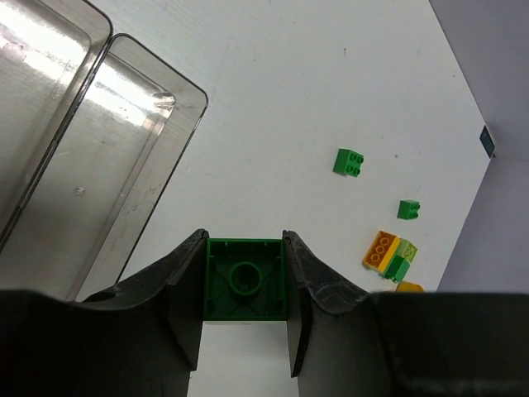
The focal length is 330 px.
With the gripper opened to 19 millimeters, will the green square lego at <348, 163> fit between the fingers?
nope
distance from camera to the orange-and-green block at <390, 255> (mm)?
533 millimeters
